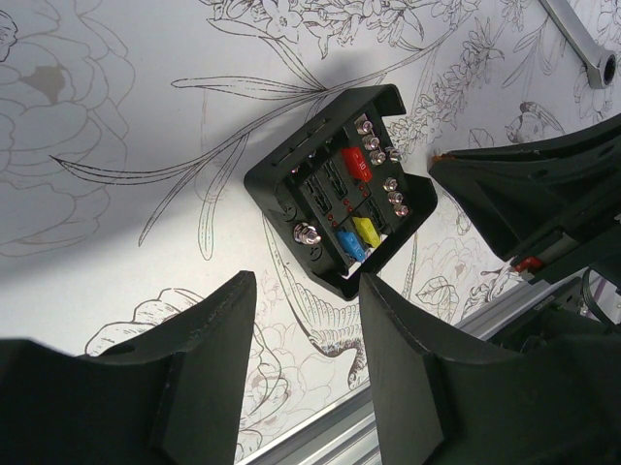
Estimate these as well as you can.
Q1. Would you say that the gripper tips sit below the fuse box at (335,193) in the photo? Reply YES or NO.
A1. YES

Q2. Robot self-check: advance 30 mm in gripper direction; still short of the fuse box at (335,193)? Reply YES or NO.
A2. YES

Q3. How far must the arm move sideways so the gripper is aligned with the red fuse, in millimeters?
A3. Right: 31 mm

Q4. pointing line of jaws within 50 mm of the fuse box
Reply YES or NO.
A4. YES

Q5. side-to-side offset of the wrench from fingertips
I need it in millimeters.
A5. Right: 290 mm

